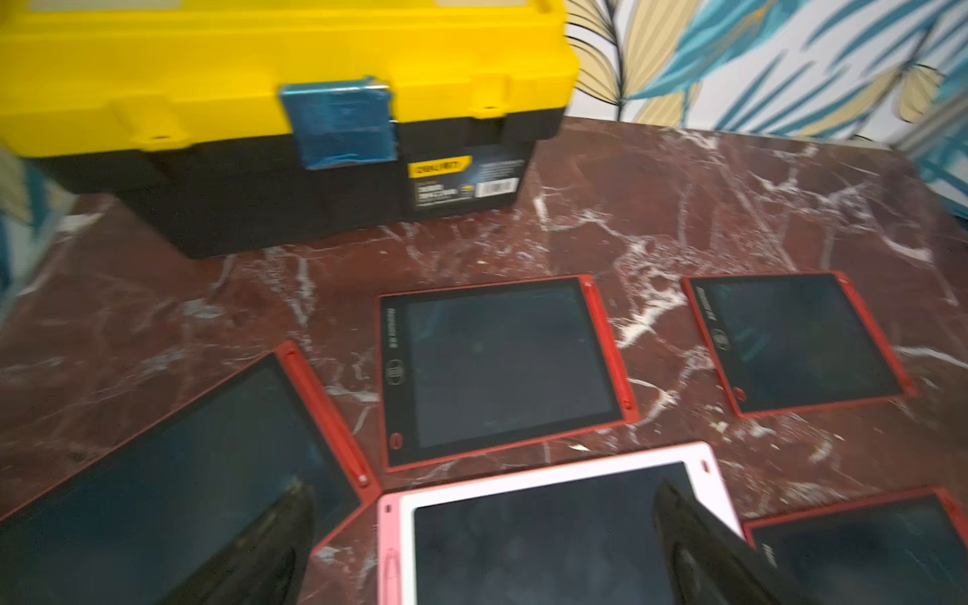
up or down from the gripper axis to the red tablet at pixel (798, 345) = down
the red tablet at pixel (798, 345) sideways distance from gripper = 33.8 centimeters to the right
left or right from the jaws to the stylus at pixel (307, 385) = left
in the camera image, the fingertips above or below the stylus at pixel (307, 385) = below
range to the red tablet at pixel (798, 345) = 36.2 centimeters
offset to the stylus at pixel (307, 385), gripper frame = 14.3 centimeters to the left, 9.4 centimeters down, 15.5 centimeters forward
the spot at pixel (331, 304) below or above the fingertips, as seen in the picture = above
